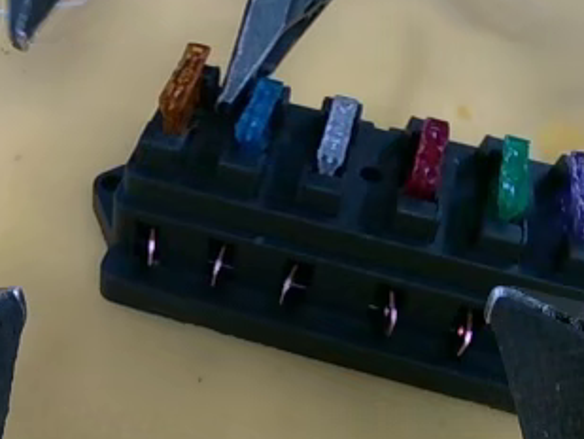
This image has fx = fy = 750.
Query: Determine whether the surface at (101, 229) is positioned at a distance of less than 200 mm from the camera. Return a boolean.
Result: True
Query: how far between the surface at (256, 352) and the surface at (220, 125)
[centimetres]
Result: Approximately 5.0 cm
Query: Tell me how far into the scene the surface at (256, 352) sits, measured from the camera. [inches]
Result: Approximately 6.4 in
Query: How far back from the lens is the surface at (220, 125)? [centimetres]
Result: Approximately 15.7 cm
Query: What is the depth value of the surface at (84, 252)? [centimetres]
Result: Approximately 16.8 cm
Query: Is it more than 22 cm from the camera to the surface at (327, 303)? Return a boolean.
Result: False
